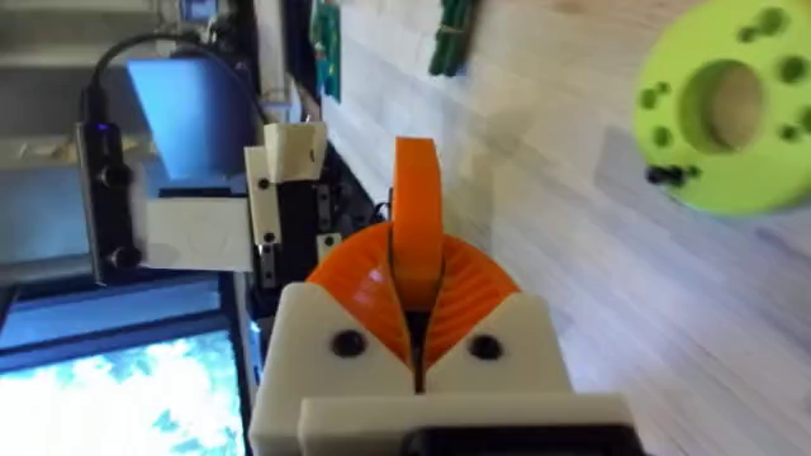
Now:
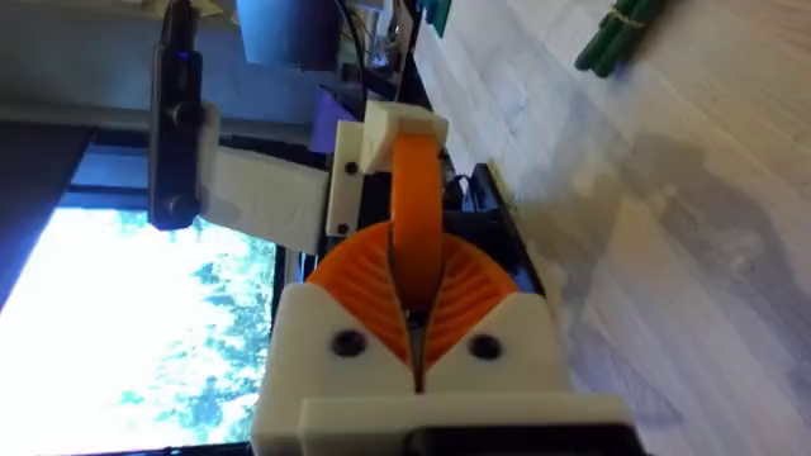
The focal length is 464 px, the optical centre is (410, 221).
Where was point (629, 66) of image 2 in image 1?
[466, 63]
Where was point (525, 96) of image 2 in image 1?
[411, 120]
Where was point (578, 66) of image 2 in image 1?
[431, 73]
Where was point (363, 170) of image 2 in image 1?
[272, 181]
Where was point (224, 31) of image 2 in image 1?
[144, 161]
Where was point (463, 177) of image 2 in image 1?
[383, 204]
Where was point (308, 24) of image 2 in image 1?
[225, 131]
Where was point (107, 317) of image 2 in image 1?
out of view
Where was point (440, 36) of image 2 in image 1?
[338, 102]
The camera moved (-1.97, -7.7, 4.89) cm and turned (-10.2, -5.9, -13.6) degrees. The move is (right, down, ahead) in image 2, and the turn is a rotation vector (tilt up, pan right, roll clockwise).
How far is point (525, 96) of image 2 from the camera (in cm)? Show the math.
Match in image 1: (411, 120)
Lens distortion: small
Corrected for the turn = (411, 120) rotated by (10.2, 5.9, 13.6) degrees = (496, 38)
Shift in y = 38 - 96 = -58 px
Pixels from centre = 38 - 221 = -183 px
Depth = (focal length * move down - pixels from centre * move ahead) / shift = (464 * (-7.7) - (-183) * 4.89) / (-58) = (-3572.8 - (-894.87)) / (-58) = -2677.93 / (-58) = 46.2 cm
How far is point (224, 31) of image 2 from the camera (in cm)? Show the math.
Match in image 1: (144, 161)
Lens distortion: small
Corrected for the turn = (144, 161) rotated by (10.2, 5.9, 13.6) degrees = (223, 24)
Shift in y = 24 - 31 = -7 px, too small to triangulate
Estimated depth ~ 337.3 cm
